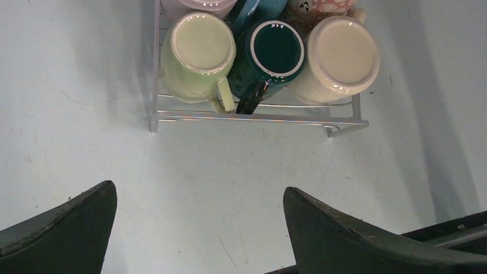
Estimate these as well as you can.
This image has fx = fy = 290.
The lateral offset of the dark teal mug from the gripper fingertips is 8.2 cm right.
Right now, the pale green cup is 22.4 cm from the gripper tips.
